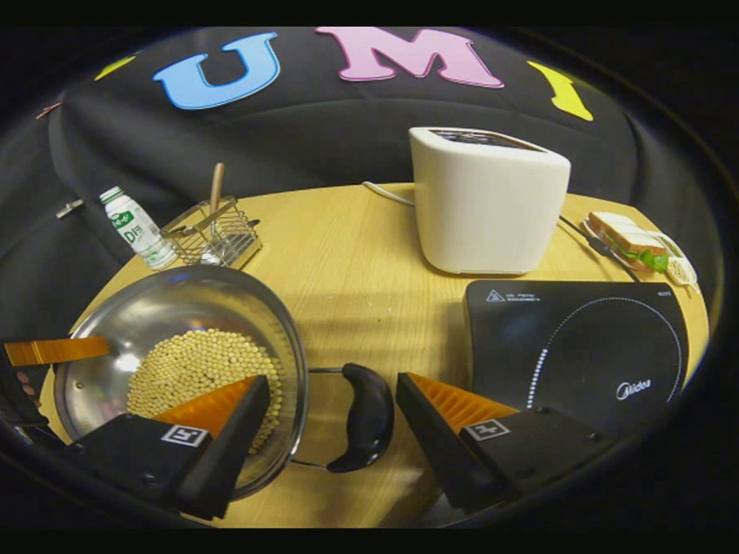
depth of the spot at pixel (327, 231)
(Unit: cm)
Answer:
approx. 35.7cm
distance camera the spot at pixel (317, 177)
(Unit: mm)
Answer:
approx. 580mm
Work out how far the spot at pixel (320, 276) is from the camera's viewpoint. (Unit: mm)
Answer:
approx. 283mm
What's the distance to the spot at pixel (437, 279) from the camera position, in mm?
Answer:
approx. 259mm
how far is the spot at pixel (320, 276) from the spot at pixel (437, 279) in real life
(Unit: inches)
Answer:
approx. 5.2in
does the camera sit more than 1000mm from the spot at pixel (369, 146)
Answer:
no
